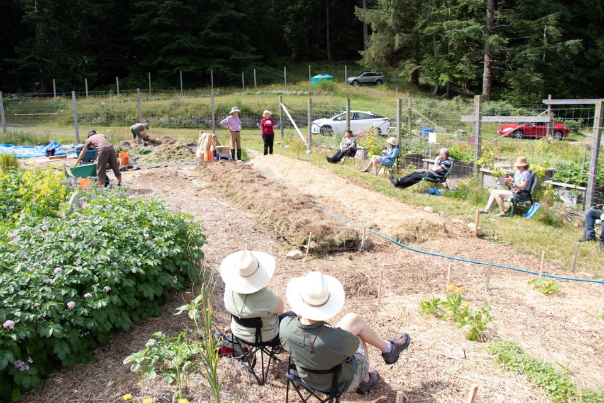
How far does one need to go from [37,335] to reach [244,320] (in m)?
1.39

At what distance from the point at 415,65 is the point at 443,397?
33.6m

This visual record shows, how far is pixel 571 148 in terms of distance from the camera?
11.5 m

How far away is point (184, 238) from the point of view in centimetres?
459

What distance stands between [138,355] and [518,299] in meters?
3.62

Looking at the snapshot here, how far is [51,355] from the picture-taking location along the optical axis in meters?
3.35

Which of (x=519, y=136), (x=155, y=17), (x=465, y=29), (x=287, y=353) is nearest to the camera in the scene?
(x=287, y=353)

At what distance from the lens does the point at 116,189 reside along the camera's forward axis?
6312 mm

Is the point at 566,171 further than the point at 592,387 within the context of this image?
Yes

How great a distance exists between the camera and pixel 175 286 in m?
4.19

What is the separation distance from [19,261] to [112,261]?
0.66 m

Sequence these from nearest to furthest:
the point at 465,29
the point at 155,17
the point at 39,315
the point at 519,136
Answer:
the point at 39,315 < the point at 519,136 < the point at 465,29 < the point at 155,17

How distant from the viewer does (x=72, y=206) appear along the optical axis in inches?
195

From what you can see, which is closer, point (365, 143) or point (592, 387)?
point (592, 387)

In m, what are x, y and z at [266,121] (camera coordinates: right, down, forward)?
(-0.96, -2.17, 12.72)

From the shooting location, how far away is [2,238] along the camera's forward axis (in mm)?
3939

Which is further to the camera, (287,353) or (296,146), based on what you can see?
(296,146)

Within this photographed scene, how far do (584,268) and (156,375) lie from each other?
16.9 feet

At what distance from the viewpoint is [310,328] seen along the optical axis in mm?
3004

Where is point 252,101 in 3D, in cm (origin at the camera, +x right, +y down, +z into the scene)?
(-267, -539, 2541)

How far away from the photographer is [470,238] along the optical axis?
22.1ft

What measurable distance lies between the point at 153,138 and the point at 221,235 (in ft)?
35.2

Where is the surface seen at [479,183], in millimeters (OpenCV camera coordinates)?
(3498, -353, 9250)
